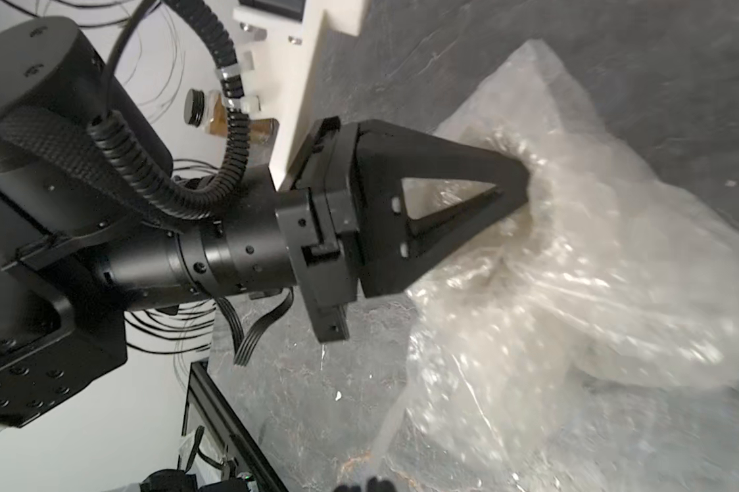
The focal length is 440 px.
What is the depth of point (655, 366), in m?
0.152
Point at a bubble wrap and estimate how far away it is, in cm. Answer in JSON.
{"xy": [613, 284], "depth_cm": 15.0}
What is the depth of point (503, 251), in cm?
18.8
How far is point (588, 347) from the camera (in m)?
0.179
